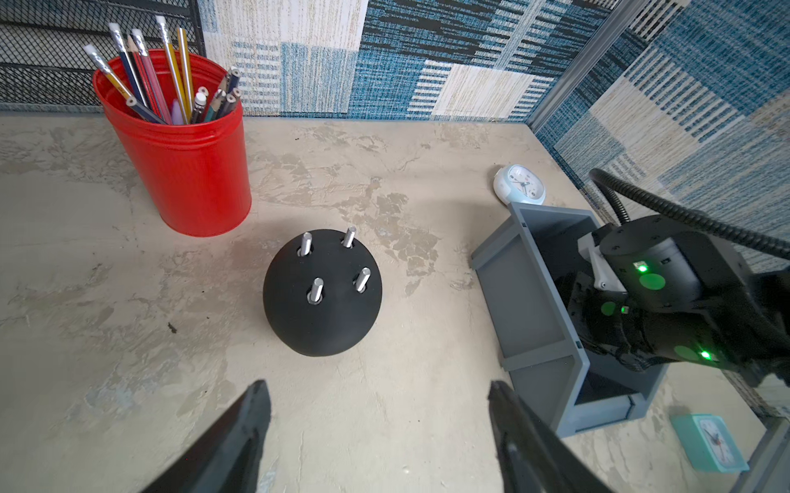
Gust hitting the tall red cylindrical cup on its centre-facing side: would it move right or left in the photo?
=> left
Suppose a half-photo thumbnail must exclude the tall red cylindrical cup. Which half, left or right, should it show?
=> right
